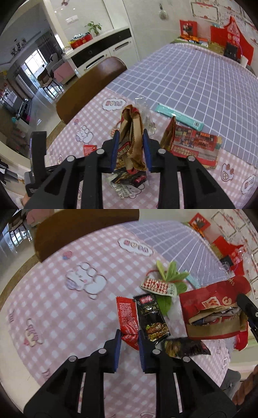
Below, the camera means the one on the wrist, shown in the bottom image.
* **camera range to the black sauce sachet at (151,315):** 179 millimeters
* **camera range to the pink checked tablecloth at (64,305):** 141 millimeters
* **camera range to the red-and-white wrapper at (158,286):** 189 millimeters
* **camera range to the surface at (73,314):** 143 millimeters
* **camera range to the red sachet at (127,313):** 111 millimeters
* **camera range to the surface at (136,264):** 208 millimeters
